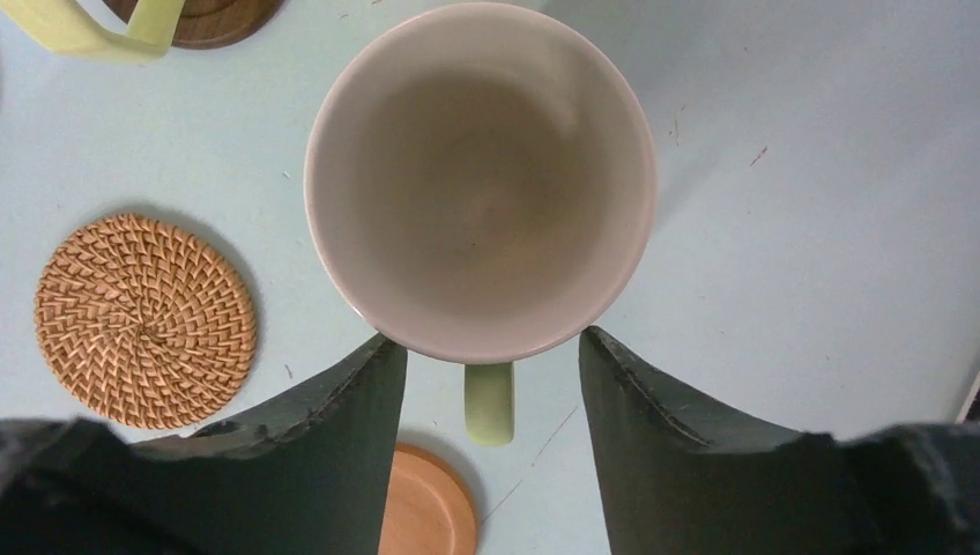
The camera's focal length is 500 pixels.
**Question:** For alignment with the woven coaster @ (145,318), would you move the gripper left or right? Answer in a sentence.
**Answer:** For alignment with the woven coaster @ (145,318), the direction of travel is left.

**Question:** For alignment with the orange coaster @ (430,513), would you move the gripper left or right? Answer in a sentence.
**Answer:** For alignment with the orange coaster @ (430,513), the direction of travel is left.

**Question:** Determine if the end effector, advanced 8.3 cm along its pointing direction, would still be short of the woven coaster @ (145,318).
**Answer:** No

